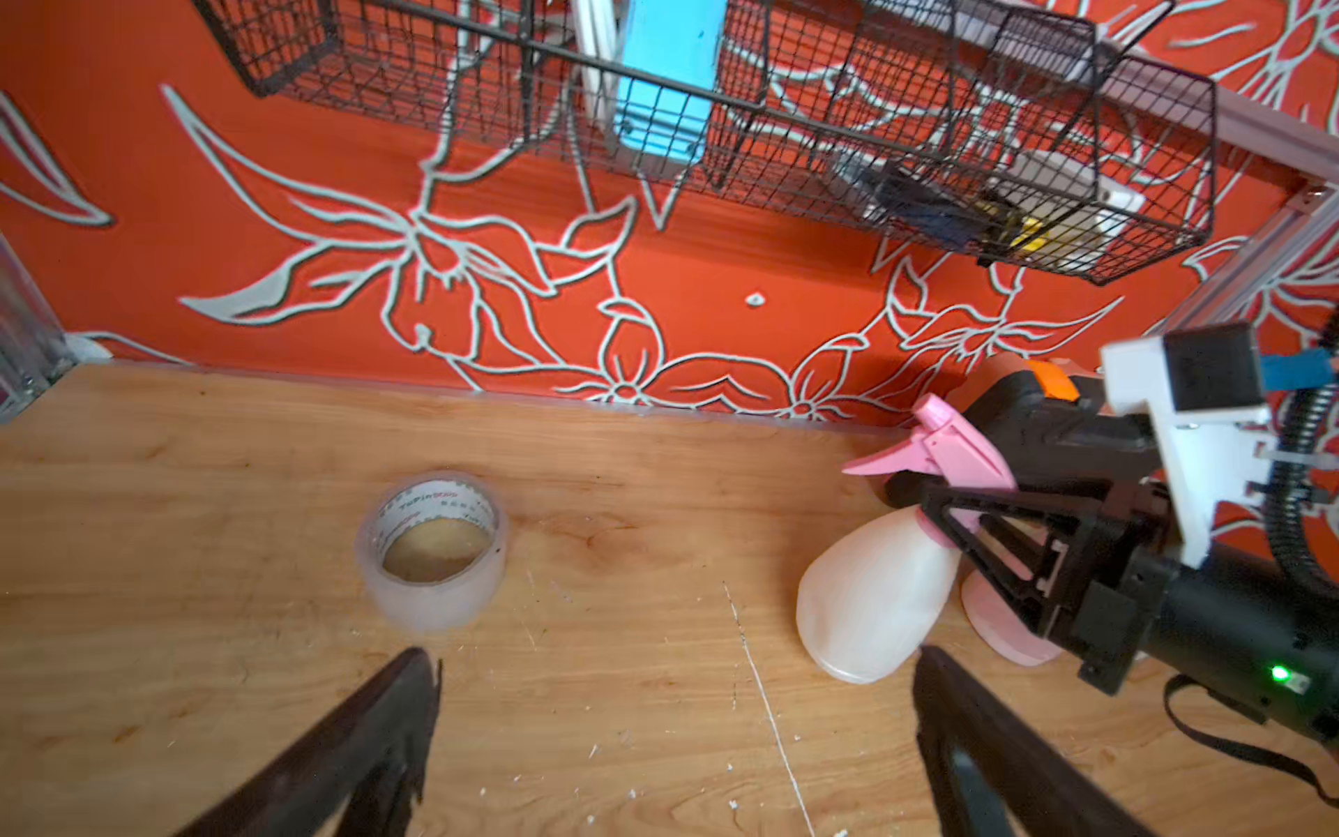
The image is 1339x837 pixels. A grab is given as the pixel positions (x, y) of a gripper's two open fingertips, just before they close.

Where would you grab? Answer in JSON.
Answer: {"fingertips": [[343, 581], [401, 564]]}

